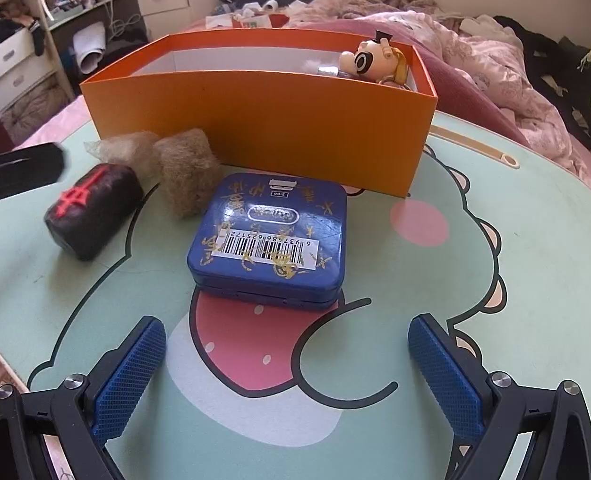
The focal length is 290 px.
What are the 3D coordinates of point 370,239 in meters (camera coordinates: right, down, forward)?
(0.039, 0.000, 0.146)

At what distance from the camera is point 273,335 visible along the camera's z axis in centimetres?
11.4

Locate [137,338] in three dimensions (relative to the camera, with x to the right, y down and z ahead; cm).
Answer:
(-5.5, 3.5, 8.7)

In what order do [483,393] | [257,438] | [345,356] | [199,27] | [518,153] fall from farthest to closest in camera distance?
[199,27], [518,153], [345,356], [257,438], [483,393]

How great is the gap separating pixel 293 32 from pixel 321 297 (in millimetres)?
225

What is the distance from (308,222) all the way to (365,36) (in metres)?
0.19

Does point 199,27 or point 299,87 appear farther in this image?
point 199,27

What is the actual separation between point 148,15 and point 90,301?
5.310 ft

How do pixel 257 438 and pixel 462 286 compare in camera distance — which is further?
pixel 462 286

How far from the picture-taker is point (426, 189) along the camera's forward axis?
17.2cm

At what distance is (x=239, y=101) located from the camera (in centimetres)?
14.1

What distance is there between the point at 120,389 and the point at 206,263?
5.9 centimetres

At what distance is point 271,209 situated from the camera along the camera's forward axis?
0.423 ft

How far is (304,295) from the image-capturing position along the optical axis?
0.11 m

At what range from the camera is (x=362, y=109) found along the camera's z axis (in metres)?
0.13

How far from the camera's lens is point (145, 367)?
3.40 inches

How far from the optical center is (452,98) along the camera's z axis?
246 mm

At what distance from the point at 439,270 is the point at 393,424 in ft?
0.26

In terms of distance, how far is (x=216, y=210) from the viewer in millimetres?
128

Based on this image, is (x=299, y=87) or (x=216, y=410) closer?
(x=216, y=410)

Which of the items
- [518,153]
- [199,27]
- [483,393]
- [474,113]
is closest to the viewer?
[483,393]

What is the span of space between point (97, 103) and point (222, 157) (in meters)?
0.11

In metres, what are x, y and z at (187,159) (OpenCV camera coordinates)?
(-0.053, -0.040, 0.133)
